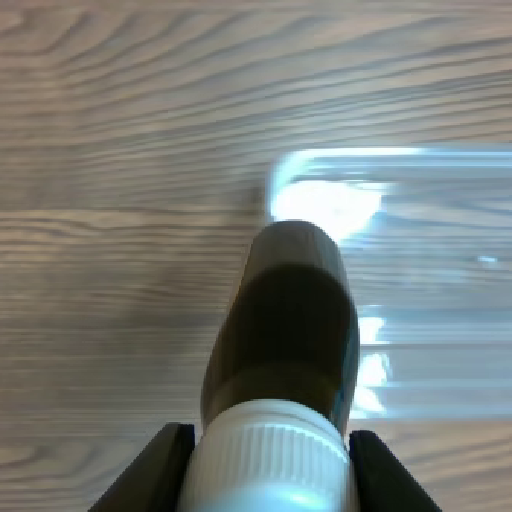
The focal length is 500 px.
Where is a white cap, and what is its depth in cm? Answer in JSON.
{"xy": [270, 486], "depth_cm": 6.4}
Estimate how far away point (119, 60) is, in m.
0.308
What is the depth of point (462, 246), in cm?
33.9
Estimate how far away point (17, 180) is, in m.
0.314
